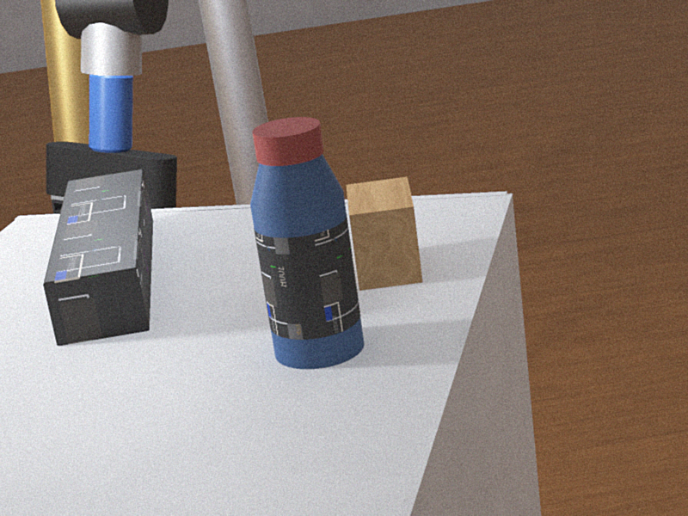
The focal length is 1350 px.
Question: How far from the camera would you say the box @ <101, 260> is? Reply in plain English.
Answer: The box @ <101, 260> sits about 0.680 metres away.

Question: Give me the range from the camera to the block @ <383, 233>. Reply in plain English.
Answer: 0.679 metres.

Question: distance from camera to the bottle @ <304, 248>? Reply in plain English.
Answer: That's 0.589 metres.

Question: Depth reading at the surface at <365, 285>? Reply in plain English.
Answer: About 0.689 metres from the camera.

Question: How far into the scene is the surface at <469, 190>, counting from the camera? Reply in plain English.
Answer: Maybe 2.571 metres.

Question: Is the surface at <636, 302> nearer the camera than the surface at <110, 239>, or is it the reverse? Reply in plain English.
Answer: The surface at <110, 239>, it seems.

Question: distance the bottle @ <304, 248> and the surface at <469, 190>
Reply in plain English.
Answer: My estimate is 2.002 metres.

